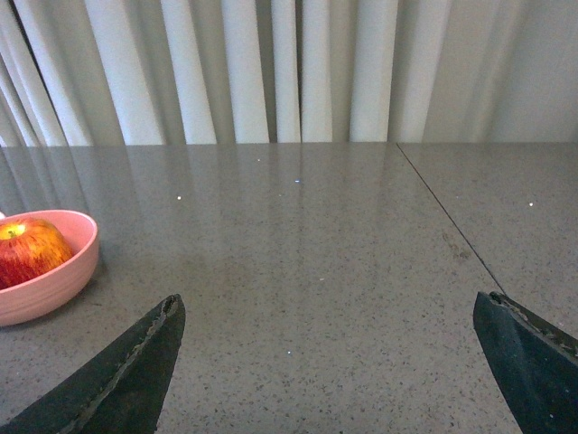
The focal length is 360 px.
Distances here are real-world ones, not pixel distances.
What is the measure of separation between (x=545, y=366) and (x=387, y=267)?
0.970 feet

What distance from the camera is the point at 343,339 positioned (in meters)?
0.29

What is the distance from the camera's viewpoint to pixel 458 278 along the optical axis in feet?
1.15

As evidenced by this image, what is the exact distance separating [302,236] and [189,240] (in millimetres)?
131

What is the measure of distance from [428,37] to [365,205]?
0.34 metres

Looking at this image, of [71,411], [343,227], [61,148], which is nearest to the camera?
[71,411]

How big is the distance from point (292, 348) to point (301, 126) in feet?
1.67

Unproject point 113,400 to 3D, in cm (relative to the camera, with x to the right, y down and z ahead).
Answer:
(-3.3, 3.4, 6.8)

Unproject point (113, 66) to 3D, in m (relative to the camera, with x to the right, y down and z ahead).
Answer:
(-0.310, -0.273, 0.628)

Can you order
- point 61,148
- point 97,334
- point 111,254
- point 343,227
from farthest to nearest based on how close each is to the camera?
point 61,148 > point 343,227 > point 111,254 > point 97,334

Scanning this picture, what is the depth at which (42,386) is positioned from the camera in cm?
25.1

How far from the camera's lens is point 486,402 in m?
0.24

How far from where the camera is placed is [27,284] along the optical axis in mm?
261

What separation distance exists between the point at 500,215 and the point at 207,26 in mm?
546

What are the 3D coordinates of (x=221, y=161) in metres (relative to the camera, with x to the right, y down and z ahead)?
(-0.118, -0.104, 0.627)

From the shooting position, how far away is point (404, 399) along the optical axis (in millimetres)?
242

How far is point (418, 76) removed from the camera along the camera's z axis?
25.38 inches

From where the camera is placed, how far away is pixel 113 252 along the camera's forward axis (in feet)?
1.28

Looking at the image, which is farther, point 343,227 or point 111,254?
point 343,227

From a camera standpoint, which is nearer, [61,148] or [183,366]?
[183,366]

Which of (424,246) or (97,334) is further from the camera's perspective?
(424,246)

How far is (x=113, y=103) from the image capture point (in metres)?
0.69

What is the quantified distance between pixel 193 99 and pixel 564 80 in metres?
0.69
